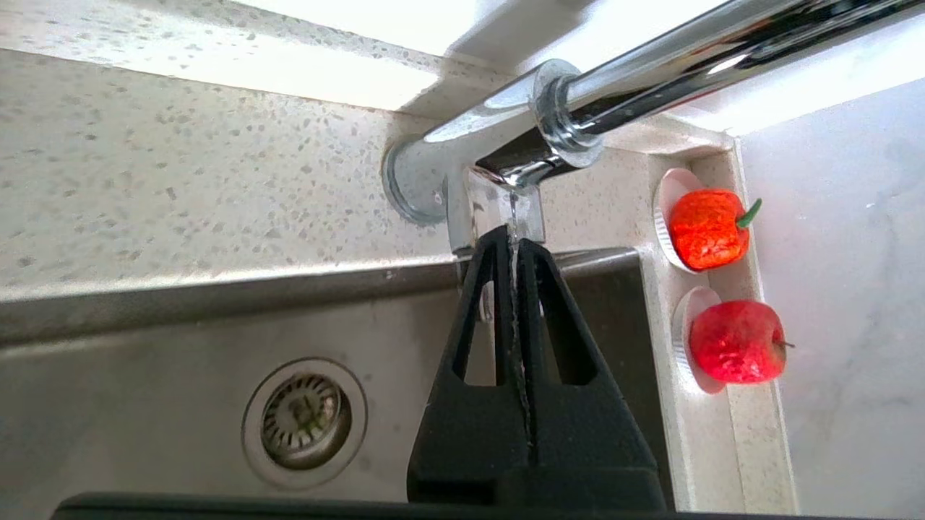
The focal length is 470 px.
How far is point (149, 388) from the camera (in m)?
0.366
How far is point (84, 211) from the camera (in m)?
0.163
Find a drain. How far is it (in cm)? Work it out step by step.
Location: (303, 430)
Endpoints: (304, 359), (304, 487)
Apparent span = 487 - 359 = 128 px
Physical span ≈ 11.6 cm
Depth = focal length · physical span / apparent span = 470 · 11.6 / 128 = 42.6 cm
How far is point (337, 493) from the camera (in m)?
0.440
